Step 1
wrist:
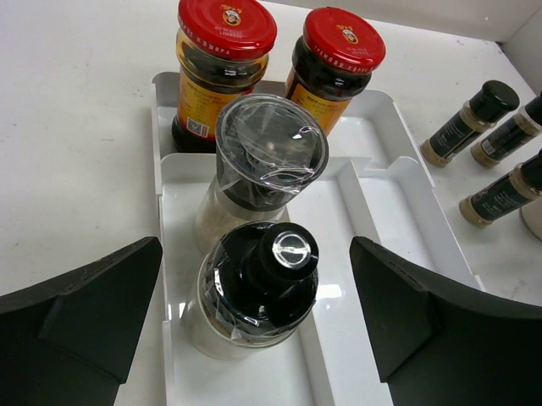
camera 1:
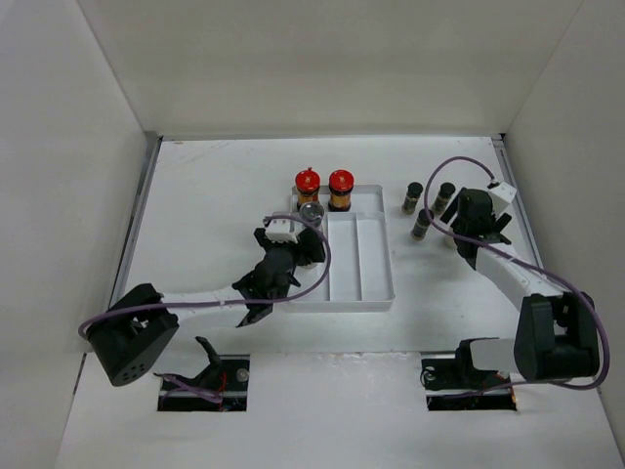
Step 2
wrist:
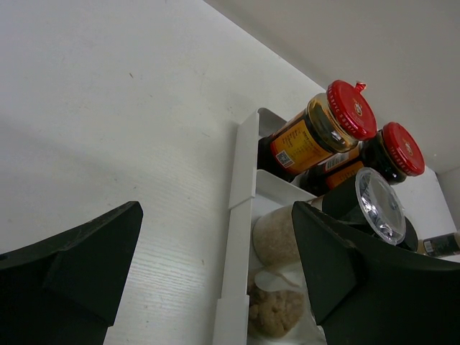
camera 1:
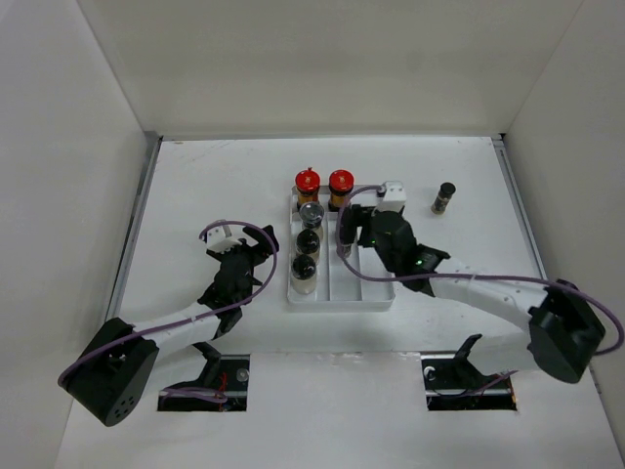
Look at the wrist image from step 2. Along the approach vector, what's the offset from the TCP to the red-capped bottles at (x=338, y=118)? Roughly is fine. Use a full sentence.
For the fingertips to be even with the red-capped bottles at (x=338, y=118), the arm must advance 0.12 m.
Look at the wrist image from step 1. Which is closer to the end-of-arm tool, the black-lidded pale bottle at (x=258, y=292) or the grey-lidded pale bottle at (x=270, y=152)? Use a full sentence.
For the black-lidded pale bottle at (x=258, y=292) versus the grey-lidded pale bottle at (x=270, y=152), the item nearer the tool tip is the black-lidded pale bottle.
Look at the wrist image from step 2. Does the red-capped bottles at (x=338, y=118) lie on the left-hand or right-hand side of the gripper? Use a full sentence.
To line up with the red-capped bottles at (x=338, y=118), the gripper must shift right.
